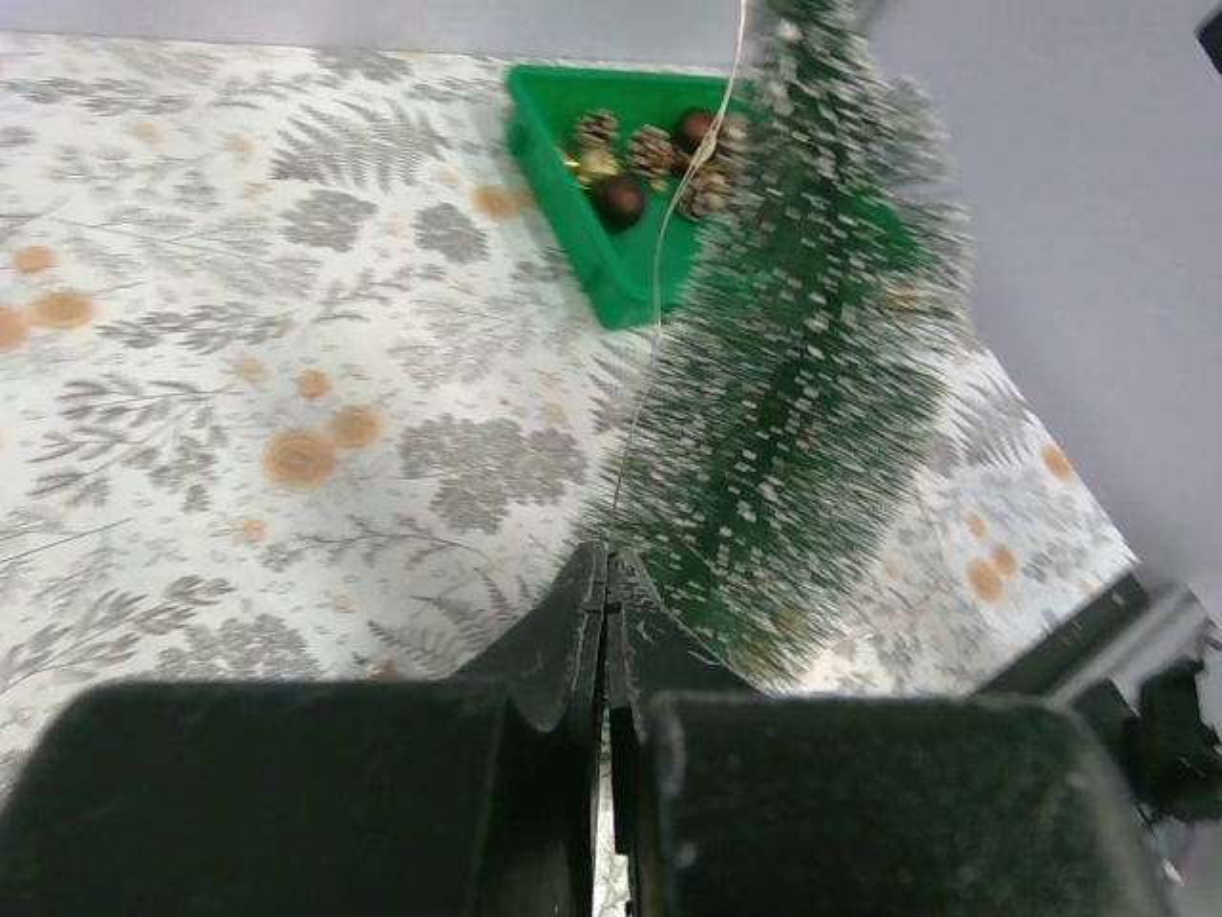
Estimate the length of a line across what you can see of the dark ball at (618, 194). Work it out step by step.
Real span ≈ 4.2 cm
Edge pixels: (610, 178), (633, 224)
Span in pixels = √((633 - 610)² + (224 - 178)²) = 51 px
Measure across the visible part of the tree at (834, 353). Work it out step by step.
Real span ≈ 7.9 cm
Edge pixels: (686, 300), (943, 392)
Span in pixels = √((943 - 686)² + (392 - 300)²) = 273 px
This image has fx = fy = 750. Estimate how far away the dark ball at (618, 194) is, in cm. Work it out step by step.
Depth = focal length × real span / span in pixels = 750 × 4.2 / 51 = 61.8 cm
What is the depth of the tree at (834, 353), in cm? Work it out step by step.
Depth = focal length × real span / span in pixels = 750 × 7.9 / 273 = 21.7 cm
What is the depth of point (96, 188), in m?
0.479
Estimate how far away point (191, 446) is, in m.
0.429
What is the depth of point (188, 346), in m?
0.456
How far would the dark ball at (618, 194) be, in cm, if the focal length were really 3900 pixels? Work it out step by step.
Depth = focal length × real span / span in pixels = 3900 × 4.2 / 51 = 321.2 cm
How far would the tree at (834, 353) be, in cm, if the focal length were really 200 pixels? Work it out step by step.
Depth = focal length × real span / span in pixels = 200 × 7.9 / 273 = 5.8 cm
